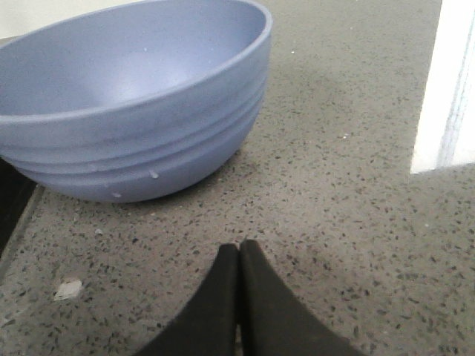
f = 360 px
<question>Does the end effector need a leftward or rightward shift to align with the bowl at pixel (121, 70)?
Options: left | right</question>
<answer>left</answer>
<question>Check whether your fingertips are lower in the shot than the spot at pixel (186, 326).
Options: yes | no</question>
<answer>no</answer>
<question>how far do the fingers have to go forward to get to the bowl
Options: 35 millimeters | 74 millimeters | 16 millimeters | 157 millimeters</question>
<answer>157 millimeters</answer>
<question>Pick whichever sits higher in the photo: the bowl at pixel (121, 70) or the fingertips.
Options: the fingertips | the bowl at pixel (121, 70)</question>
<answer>the bowl at pixel (121, 70)</answer>
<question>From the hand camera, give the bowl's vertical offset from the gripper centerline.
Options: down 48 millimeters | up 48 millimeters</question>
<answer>up 48 millimeters</answer>
